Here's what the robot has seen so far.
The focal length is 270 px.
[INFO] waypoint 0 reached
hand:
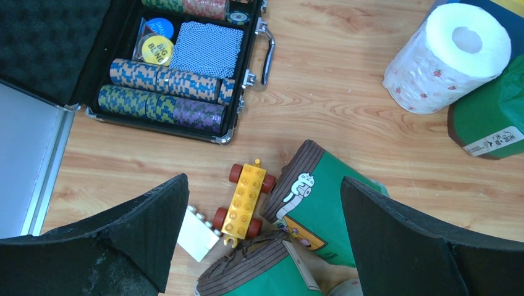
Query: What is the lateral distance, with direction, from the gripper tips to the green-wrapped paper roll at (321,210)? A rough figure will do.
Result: 60 mm to the right
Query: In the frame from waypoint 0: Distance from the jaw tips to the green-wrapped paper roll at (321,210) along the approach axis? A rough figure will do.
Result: 50 mm
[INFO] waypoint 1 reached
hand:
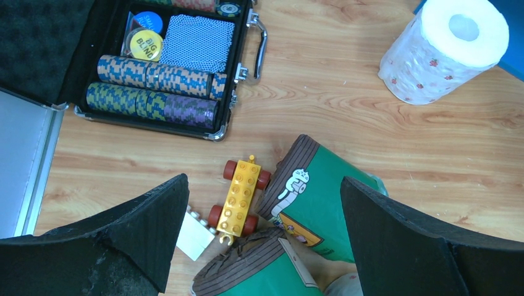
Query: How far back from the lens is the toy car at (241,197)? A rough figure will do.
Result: 349 mm
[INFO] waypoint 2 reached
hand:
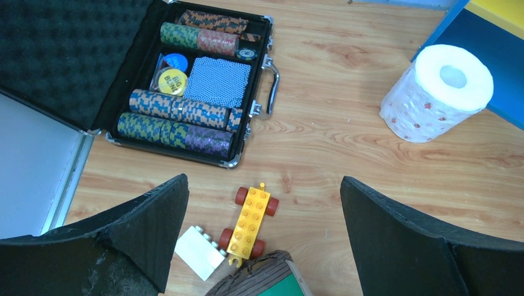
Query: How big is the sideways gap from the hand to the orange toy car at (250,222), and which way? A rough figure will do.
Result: 22 mm to the left
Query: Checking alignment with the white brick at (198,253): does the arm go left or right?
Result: left
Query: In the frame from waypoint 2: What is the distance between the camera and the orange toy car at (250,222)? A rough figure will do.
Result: 373 mm
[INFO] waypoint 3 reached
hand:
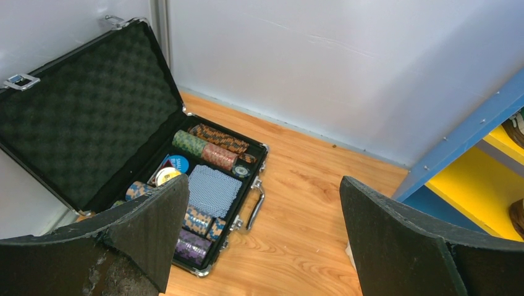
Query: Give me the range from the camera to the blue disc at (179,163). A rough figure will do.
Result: 541 mm
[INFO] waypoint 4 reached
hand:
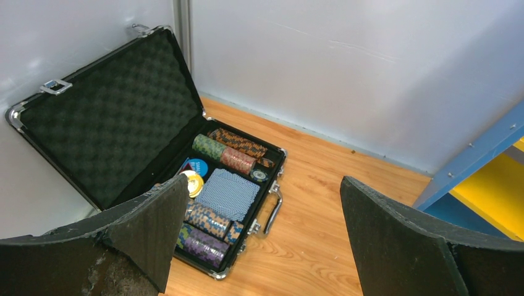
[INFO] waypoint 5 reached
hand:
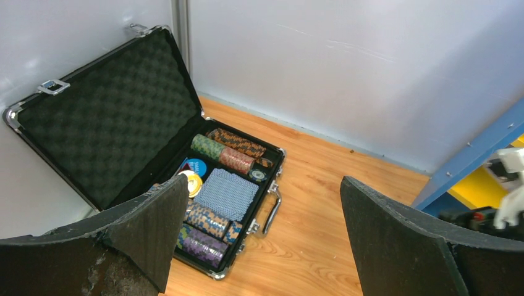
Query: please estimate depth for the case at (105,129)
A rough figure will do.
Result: 421 mm
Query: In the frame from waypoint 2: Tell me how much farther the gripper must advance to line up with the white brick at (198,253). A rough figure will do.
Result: 35 mm
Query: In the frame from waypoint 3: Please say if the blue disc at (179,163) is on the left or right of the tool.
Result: left
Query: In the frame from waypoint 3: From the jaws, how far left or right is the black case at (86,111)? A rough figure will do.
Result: 278 mm to the left
